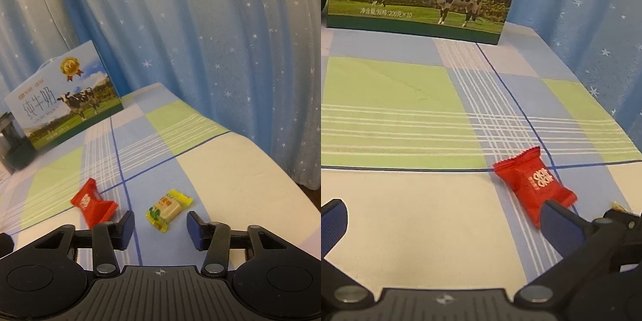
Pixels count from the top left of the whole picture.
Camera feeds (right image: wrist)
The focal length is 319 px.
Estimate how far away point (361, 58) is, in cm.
37.6
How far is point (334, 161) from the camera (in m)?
0.246
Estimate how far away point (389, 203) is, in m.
0.229
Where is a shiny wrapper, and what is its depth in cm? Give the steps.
Position in the image: (533, 187)
Endpoints: (516, 197), (550, 172)
Apparent size = √((550 - 516)² + (197 - 172)²) = 42 px
Real size ≈ 3.5 cm
Depth = focal length × real size / apparent size = 319 × 3.5 / 42 = 26.6 cm
